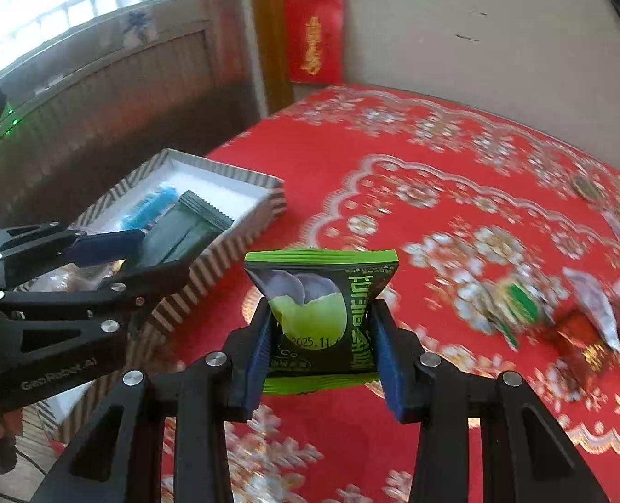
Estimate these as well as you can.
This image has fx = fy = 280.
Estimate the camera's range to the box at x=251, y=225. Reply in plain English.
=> Its depth is about 25.7 centimetres.
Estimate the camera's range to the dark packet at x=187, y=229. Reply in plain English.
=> Its depth is about 16.2 centimetres.
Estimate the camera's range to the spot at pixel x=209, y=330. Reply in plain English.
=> Its depth is about 21.3 centimetres.
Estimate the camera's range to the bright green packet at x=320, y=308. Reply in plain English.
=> Its depth is about 9.8 centimetres.
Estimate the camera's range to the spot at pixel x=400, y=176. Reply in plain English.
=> Its depth is about 32.4 centimetres.
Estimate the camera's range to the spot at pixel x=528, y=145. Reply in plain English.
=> Its depth is about 37.3 centimetres.
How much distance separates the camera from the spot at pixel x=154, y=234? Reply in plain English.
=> The camera is 16.5 centimetres from the spot at pixel x=154, y=234.
